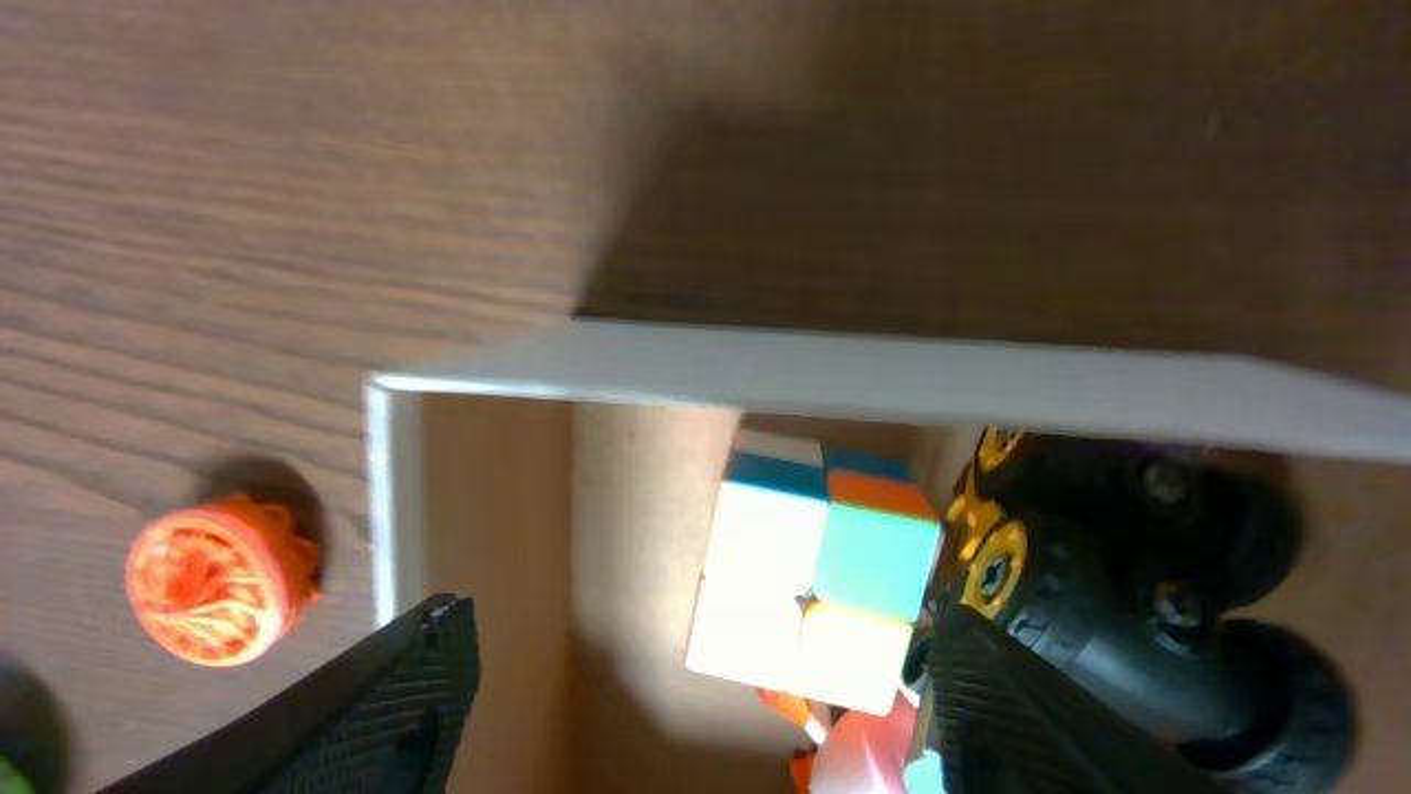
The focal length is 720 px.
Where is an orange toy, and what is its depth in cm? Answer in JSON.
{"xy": [223, 563], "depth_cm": 21.8}
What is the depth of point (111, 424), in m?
0.24
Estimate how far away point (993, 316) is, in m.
0.20
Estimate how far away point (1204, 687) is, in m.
0.13
